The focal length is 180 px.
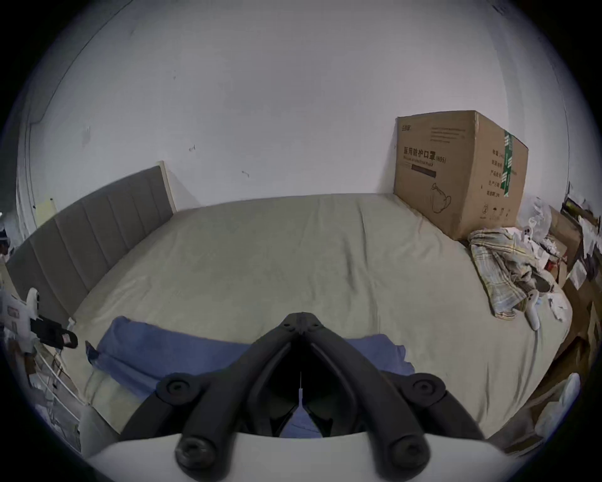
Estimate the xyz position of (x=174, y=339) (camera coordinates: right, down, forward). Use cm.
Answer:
(-25.8, 20.0, 26.9)

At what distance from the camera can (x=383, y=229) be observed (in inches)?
24.04

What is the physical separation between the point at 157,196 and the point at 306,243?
1001 millimetres

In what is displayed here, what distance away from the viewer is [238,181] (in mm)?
1004

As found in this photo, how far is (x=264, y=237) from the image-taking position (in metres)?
0.617

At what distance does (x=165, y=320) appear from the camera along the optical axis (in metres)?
0.308

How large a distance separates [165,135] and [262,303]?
122.5 cm

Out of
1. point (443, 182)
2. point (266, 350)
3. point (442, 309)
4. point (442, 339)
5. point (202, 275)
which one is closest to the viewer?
point (266, 350)

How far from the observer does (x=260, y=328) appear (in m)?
0.309

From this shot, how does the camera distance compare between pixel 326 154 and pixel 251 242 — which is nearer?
pixel 251 242

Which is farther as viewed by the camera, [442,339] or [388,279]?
[388,279]

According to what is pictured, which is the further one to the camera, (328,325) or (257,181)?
(257,181)

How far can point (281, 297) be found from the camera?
376mm

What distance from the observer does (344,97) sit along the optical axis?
2.489 ft

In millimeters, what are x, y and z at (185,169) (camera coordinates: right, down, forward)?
(-747, -465, 934)

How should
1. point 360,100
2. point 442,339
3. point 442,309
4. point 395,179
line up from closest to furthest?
point 442,339, point 442,309, point 360,100, point 395,179

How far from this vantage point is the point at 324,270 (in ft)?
1.453

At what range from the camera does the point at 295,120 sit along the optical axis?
836 mm

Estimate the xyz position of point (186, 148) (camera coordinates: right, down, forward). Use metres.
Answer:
(-0.719, -0.583, 0.866)

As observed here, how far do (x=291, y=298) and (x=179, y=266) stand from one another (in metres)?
0.396

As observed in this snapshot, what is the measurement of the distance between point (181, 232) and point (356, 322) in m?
0.811

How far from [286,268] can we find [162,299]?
356 millimetres

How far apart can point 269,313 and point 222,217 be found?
64.4cm
